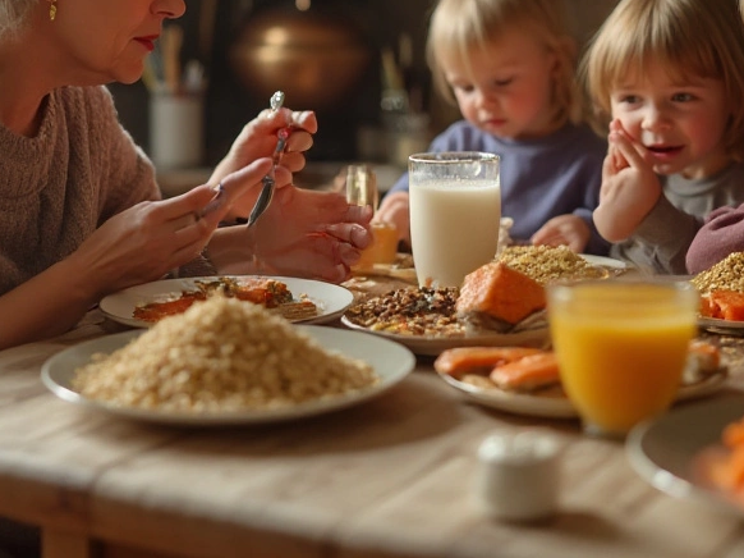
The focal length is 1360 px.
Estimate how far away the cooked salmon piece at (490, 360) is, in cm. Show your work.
Opposite edges: (434, 365), (538, 351)
Real span: about 9.0 cm
Apparent span = sqrt((538 - 434)^2 + (365 - 351)^2) = 105 px
Depth = focal length * real span / apparent span = 1360 * 9.0 / 105 = 116.6 cm
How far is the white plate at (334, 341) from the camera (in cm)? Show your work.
Opposite edges: (39, 378), (415, 364)
Real span: about 32.5 cm
Apparent span = sqrt((415 - 39)^2 + (378 - 364)^2) = 376 px
Depth = focal length * real span / apparent span = 1360 * 32.5 / 376 = 117.6 cm
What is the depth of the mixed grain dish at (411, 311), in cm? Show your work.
Opposite edges: (346, 312), (456, 311)
Real span: about 11.4 cm
Apparent span = sqrt((456 - 346)^2 + (312 - 311)^2) = 110 px
Depth = focal length * real span / apparent span = 1360 * 11.4 / 110 = 140.9 cm
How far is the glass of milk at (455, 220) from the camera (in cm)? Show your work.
Opposite edges: (454, 151), (454, 288)
Real span: about 16.7 cm
Apparent span = 288 - 151 = 137 px
Depth = focal length * real span / apparent span = 1360 * 16.7 / 137 = 165.8 cm
